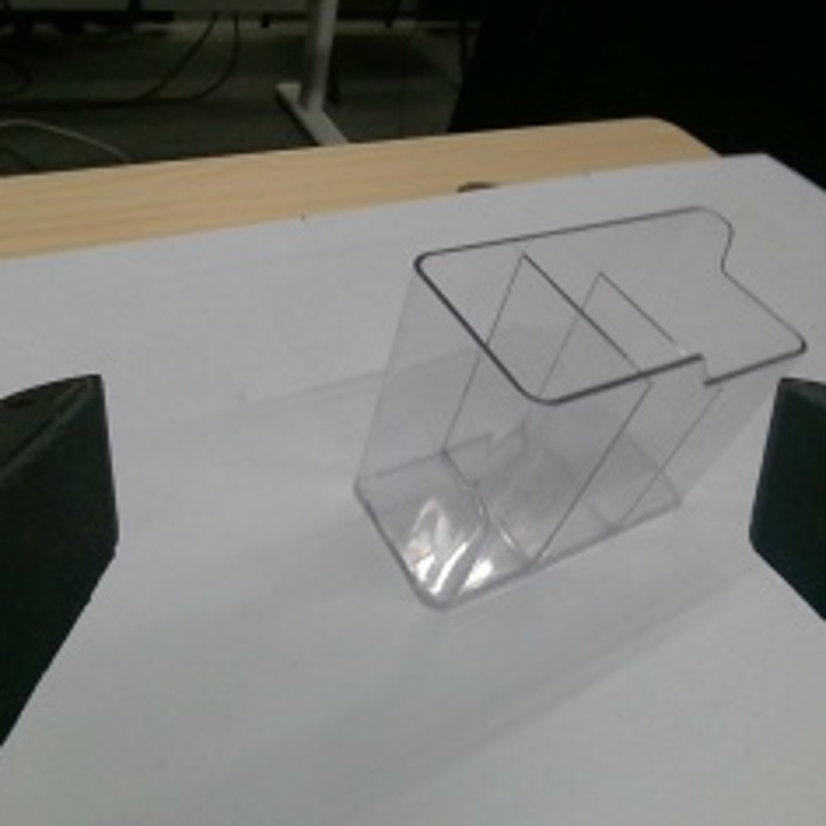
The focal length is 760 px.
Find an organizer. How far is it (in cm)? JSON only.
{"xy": [589, 355], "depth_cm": 23.9}
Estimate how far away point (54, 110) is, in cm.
161.8
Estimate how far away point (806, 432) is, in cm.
9.1
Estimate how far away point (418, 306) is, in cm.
21.2
